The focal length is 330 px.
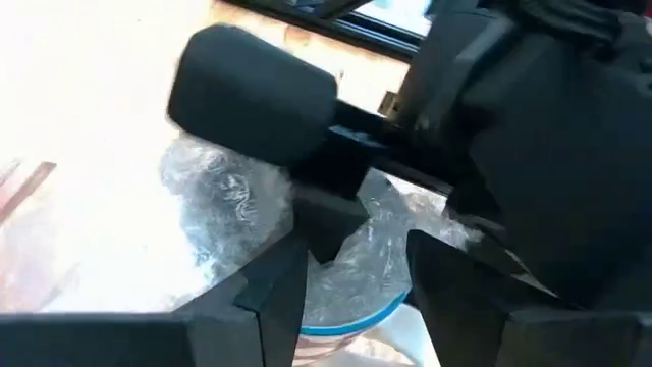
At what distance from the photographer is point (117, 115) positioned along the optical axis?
244 mm

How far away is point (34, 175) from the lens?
197mm

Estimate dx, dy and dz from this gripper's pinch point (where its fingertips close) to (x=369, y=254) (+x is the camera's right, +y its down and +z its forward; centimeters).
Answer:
(0.5, 0.6, 1.6)

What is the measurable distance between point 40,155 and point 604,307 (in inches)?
10.98

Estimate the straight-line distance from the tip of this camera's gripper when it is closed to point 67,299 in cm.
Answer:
15.7

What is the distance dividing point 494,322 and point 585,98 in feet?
0.17

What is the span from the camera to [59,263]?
173 millimetres

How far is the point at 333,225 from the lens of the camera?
116mm

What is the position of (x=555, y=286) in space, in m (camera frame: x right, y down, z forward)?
(0.049, 0.022, 0.071)

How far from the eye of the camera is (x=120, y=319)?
0.03m

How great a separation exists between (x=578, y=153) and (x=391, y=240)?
71 mm

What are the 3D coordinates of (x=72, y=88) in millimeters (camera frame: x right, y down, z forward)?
(-194, -75, 247)

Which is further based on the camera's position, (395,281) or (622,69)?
(395,281)

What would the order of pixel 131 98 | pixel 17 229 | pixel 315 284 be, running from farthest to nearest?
1. pixel 131 98
2. pixel 17 229
3. pixel 315 284

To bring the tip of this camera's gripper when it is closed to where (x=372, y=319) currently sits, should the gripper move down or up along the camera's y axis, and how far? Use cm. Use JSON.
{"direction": "down", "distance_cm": 2.7}

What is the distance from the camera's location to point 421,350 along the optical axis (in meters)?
0.21

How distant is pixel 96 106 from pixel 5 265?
0.13m

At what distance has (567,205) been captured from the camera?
72 millimetres

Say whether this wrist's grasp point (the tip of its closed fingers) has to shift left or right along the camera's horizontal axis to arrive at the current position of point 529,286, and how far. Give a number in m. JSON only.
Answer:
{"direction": "right", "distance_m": 0.031}

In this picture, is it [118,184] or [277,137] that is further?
[118,184]

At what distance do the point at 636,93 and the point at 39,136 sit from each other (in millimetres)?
292

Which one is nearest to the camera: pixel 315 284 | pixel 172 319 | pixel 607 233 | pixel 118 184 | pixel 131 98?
pixel 172 319

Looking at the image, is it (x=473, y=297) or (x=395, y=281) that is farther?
(x=395, y=281)

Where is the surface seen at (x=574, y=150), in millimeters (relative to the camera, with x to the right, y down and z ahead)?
(54, -8, 72)

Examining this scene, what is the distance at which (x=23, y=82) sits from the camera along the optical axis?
0.24 m

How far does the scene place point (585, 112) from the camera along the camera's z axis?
0.235 feet

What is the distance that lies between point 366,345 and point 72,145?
0.754ft
